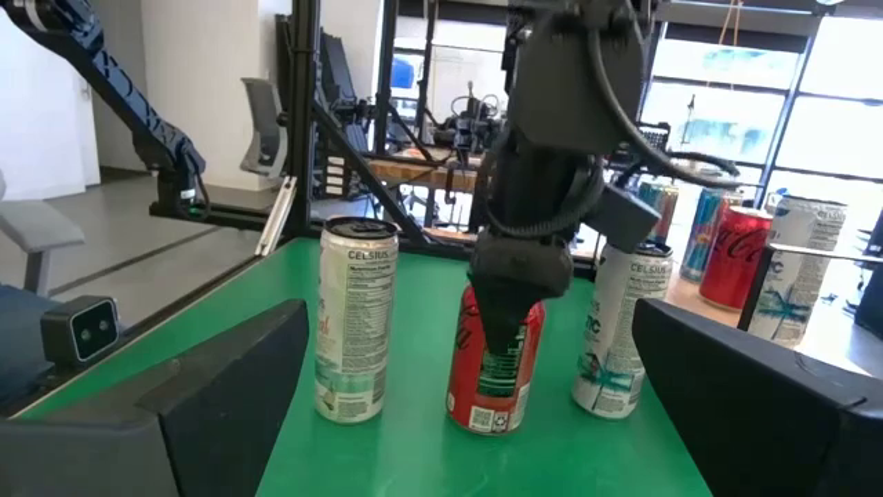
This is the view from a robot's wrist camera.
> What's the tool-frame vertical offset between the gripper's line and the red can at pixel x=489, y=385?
Down: 16.8 cm
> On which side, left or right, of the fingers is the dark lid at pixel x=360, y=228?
Left
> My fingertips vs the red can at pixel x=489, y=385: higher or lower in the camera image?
Higher
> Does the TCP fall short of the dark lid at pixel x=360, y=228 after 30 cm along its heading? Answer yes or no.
No
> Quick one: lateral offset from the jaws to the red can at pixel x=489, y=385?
Right: 2.8 cm
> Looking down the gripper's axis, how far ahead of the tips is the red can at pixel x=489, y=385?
19.5 cm
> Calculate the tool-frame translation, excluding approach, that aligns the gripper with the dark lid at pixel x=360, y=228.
Left: 7.0 cm, then down: 4.7 cm
